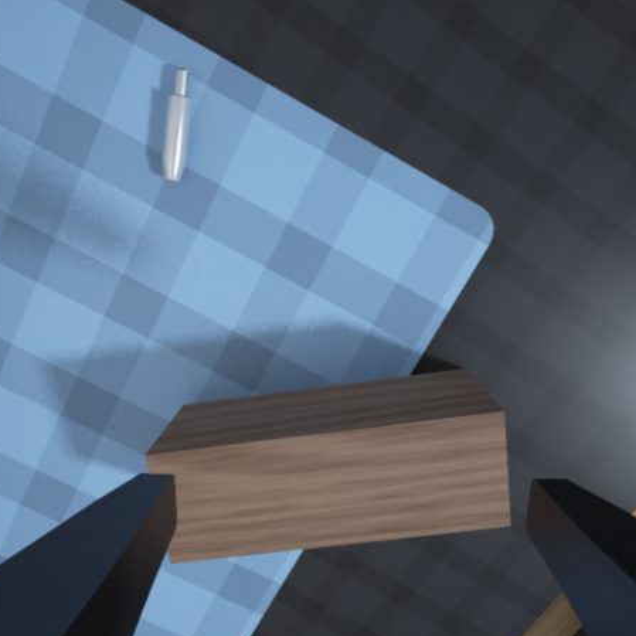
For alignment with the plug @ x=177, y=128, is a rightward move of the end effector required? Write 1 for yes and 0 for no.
0

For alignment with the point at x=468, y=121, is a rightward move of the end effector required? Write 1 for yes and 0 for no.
1

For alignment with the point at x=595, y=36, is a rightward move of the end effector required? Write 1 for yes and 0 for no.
1

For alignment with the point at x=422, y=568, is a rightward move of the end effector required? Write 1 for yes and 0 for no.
1

